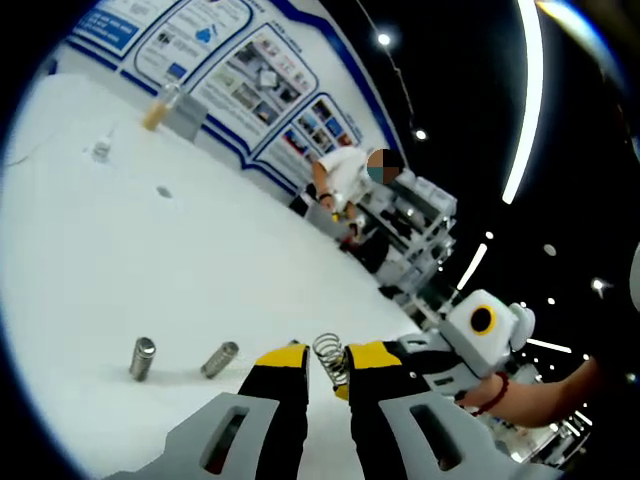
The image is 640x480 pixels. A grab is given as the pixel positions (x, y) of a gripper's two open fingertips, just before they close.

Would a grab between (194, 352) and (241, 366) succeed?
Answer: Yes

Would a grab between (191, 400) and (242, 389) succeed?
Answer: No

